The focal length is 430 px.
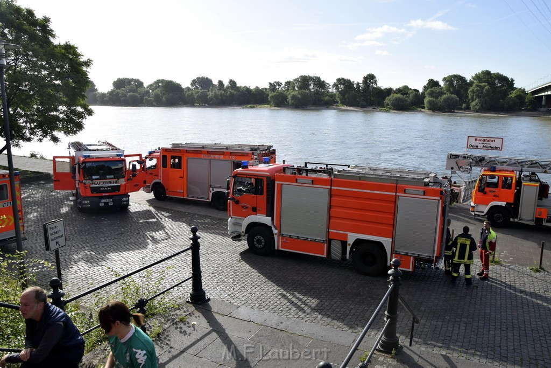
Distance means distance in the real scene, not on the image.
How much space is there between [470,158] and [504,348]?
1455 centimetres

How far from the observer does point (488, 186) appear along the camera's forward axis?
17188mm

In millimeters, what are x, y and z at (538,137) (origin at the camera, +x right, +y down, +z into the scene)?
(43618, -7768, 71188)

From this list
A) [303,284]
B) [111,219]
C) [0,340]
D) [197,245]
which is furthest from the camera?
[111,219]

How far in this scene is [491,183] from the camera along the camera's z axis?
1714cm

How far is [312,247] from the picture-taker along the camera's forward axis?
11281mm

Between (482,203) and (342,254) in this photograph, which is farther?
(482,203)

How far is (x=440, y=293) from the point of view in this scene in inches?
379

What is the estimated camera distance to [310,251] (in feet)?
37.1

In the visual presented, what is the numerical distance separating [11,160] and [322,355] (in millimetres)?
8455

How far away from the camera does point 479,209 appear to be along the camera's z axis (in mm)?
17375

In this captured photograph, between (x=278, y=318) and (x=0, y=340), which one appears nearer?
(x=0, y=340)

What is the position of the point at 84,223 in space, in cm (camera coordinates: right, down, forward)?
(-700, 146, 1570)

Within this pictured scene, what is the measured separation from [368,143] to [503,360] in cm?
6052

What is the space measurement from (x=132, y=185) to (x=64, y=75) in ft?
37.0

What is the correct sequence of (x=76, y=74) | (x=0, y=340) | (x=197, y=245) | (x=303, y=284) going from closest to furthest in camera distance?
(x=0, y=340), (x=197, y=245), (x=303, y=284), (x=76, y=74)

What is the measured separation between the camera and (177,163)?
19203 mm

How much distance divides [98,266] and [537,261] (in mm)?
12256

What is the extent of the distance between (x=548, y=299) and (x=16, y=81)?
1022 inches

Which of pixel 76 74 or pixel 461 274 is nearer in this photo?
pixel 461 274

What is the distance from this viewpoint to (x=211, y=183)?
18.4 metres

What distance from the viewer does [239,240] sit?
12.5 meters

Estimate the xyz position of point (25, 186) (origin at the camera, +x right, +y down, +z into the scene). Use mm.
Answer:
(-13473, 145, 23125)
